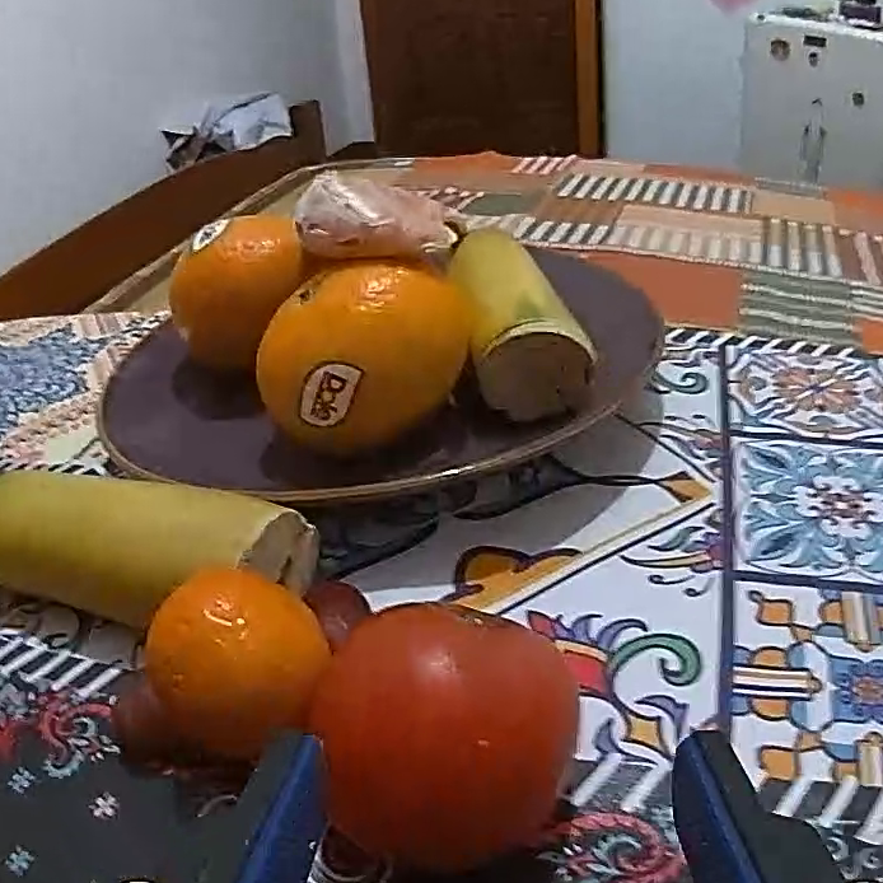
Which way, right or left in the image, would the orange located at (x=237, y=654) be shoved if the red tomato located at (x=442, y=716) were pushed straight into it?
A. right
B. left
Answer:
B.
If this image had been mistakenly mirrored left-to-right, on which side of the orange located at (x=237, y=654) would the red tomato located at (x=442, y=716) appear, left or right?
A. right
B. left
Answer:
B.
